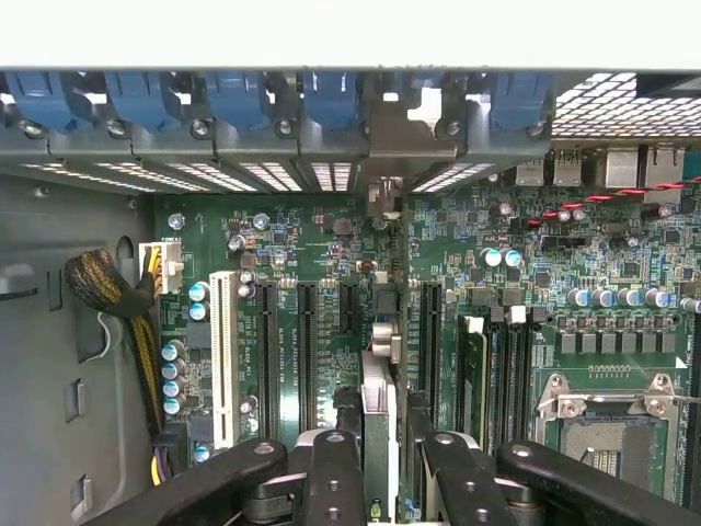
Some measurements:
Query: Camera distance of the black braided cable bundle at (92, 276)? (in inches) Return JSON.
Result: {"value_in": 5.8}
